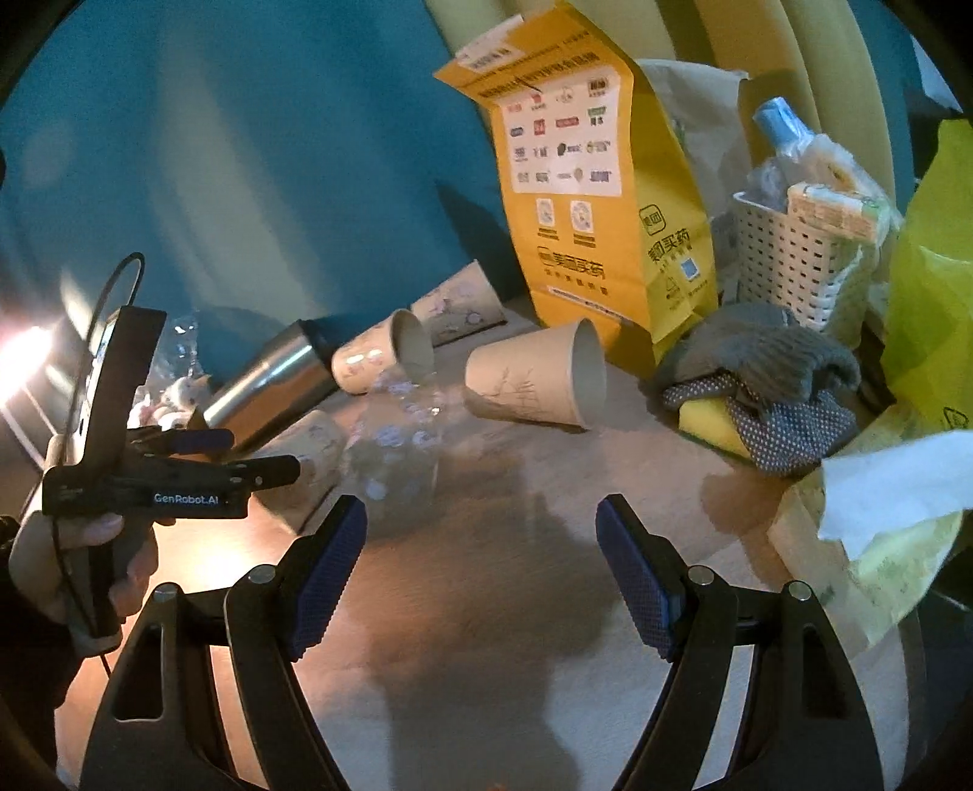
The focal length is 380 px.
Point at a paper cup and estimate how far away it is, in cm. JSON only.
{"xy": [545, 375], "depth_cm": 22.0}
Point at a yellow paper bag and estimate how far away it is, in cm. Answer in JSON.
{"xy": [609, 229], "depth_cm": 19.9}
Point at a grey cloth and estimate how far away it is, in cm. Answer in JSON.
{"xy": [758, 341], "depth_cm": 15.8}
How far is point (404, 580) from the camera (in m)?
0.20
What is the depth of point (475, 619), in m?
0.17
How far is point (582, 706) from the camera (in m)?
0.12
